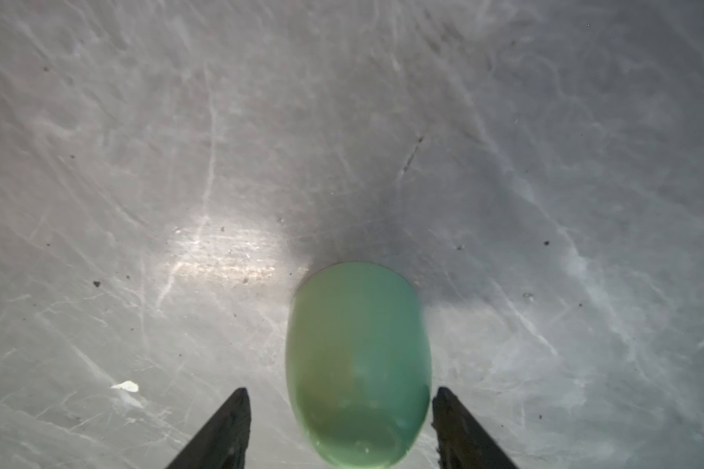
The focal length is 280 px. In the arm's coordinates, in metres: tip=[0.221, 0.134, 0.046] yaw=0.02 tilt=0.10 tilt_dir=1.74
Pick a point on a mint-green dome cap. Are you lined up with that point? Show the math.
Mint-green dome cap: pixel (359, 367)
Where the gripper would land: (343, 404)
Offset right in the picture ~ 0.005 m
Offset up in the picture ~ 0.017 m
Picture right, in the arm's axes = (cos(yaw), sin(yaw)) = (cos(0.02), sin(0.02)) = (1.000, 0.020)
Picture up, in the arm's axes = (-sin(yaw), cos(yaw)) = (-0.020, 1.000)
Move = offset right * picture right + offset up * picture up = 0.005 * (1.000, 0.020) + 0.017 * (-0.020, 1.000) = (0.005, 0.017) m
Target = tip + move = (0.221, 0.134) + (0.005, 0.017) = (0.226, 0.151) m
Length of the move = sqrt(0.005**2 + 0.017**2) = 0.018 m
Lined up (within 0.02 m)? 0.018 < 0.02, so yes
